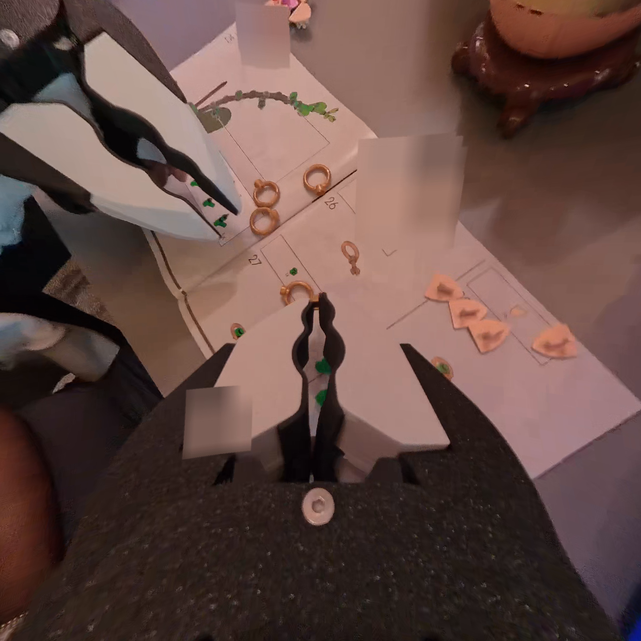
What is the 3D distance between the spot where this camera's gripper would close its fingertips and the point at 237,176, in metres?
0.13

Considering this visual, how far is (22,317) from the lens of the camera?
0.911ft

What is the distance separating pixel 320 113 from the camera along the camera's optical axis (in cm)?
19.8

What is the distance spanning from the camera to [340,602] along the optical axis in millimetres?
39

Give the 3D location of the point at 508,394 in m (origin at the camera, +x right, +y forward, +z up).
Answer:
(0.095, 0.136, -0.038)

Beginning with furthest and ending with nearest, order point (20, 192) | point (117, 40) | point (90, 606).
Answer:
point (20, 192) → point (117, 40) → point (90, 606)

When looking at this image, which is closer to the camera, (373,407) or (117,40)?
(373,407)

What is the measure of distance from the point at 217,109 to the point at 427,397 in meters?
0.27

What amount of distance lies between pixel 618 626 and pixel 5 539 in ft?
1.11

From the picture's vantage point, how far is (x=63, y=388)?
1.022ft

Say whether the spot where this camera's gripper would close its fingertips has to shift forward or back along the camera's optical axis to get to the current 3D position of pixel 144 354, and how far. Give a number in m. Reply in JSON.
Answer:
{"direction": "forward", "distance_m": 0.043}

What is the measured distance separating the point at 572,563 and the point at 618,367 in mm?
90

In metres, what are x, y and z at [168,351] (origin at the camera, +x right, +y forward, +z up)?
(-0.104, 0.183, -0.021)

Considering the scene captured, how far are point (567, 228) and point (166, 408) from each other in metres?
0.20

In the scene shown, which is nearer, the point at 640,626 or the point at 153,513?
the point at 153,513

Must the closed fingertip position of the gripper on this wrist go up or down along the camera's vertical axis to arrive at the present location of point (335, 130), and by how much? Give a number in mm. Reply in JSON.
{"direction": "up", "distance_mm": 126}

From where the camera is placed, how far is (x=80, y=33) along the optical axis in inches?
4.79

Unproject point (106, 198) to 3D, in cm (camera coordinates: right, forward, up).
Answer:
(-9.9, 12.5, 5.7)

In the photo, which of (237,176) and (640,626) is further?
(237,176)

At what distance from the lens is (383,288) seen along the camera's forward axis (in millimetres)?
161

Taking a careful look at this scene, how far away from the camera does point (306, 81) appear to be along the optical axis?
0.21 meters

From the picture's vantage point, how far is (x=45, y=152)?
0.12 meters

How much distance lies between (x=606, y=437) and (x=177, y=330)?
0.24 m

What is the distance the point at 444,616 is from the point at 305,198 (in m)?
0.20

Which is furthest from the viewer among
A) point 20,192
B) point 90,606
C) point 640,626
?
point 20,192

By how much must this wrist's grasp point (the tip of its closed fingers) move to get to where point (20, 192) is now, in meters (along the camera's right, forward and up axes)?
(-0.193, 0.031, 0.072)

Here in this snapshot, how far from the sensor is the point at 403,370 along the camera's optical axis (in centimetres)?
8.4
